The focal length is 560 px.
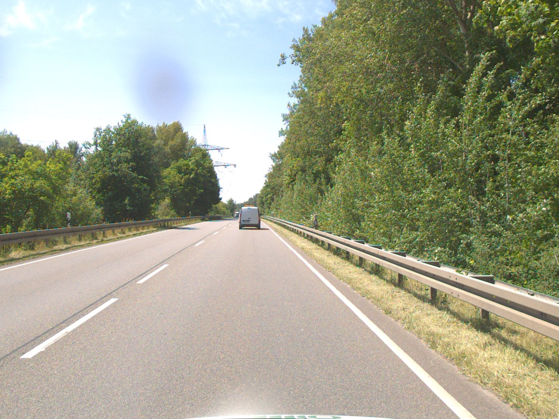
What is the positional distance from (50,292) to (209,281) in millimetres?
3229

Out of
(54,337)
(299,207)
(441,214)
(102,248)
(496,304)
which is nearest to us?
(496,304)

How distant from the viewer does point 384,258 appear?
11.0 meters

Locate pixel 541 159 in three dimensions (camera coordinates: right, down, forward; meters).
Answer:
(5.62, -1.03, 12.24)

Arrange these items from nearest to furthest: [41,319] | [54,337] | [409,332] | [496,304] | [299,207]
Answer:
[496,304], [54,337], [409,332], [41,319], [299,207]

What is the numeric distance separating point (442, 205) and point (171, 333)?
1128 centimetres

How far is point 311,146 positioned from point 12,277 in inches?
1589

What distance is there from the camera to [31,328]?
23.2ft

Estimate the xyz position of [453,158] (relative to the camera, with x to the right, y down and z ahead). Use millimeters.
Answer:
(4525, -1273, 14811)

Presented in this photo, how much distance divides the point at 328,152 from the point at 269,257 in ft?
83.6

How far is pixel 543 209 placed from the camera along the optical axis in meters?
11.1

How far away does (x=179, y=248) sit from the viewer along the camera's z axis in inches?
856

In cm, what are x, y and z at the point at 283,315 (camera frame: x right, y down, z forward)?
(6, 146, 821)

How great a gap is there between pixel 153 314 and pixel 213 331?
4.92 feet

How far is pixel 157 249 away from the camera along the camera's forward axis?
67.9 feet

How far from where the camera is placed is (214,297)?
9.76 m

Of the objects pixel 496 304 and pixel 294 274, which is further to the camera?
pixel 294 274

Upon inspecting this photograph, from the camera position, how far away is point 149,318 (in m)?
7.82

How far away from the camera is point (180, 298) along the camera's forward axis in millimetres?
9639

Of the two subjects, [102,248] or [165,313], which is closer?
[165,313]

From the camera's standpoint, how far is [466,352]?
19.3 feet

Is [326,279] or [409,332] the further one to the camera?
[326,279]

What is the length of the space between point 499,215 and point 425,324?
24.5 feet
